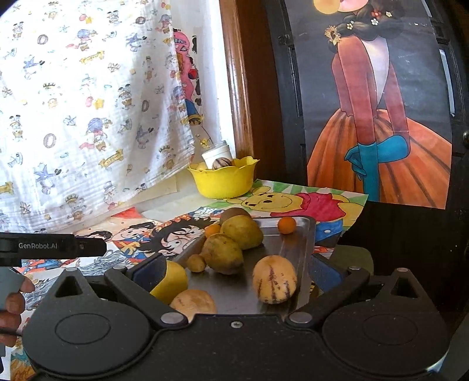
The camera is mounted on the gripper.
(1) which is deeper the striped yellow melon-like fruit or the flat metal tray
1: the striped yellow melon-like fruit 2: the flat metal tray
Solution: 2: the flat metal tray
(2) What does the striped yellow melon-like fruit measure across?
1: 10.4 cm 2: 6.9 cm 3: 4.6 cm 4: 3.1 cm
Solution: 3: 4.6 cm
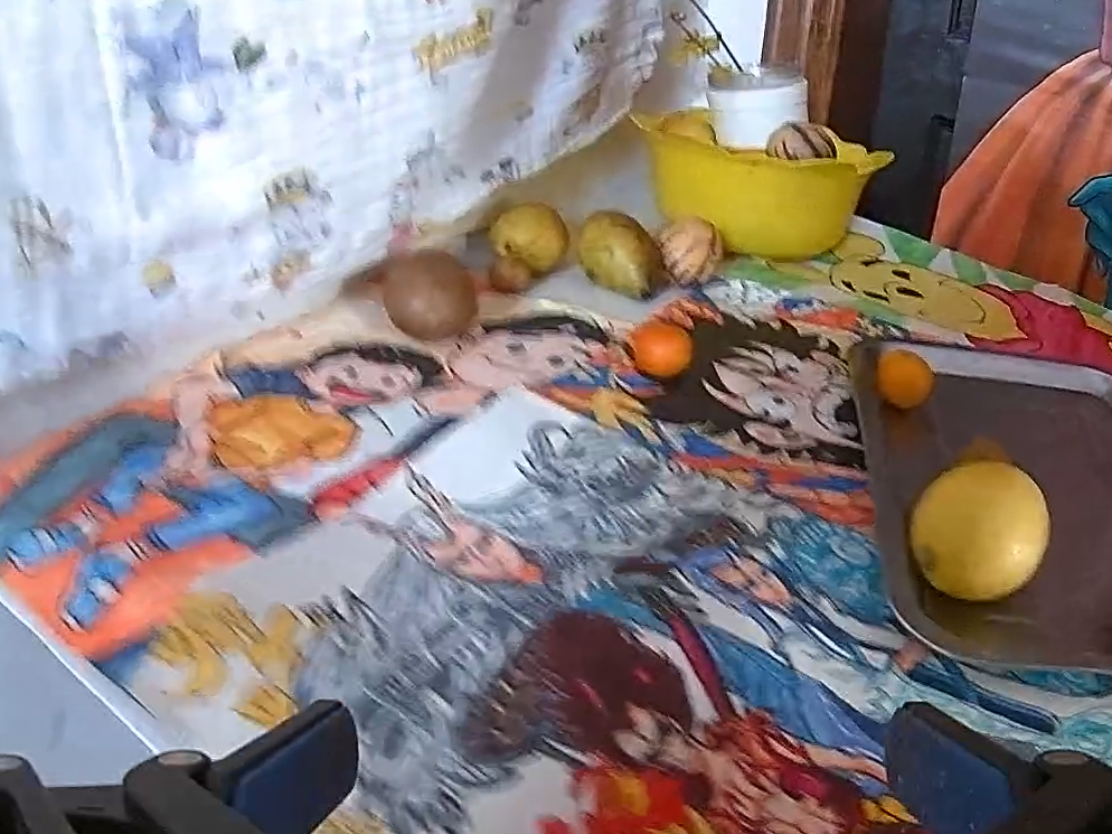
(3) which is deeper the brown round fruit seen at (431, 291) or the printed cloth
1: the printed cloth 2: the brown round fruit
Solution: 2: the brown round fruit
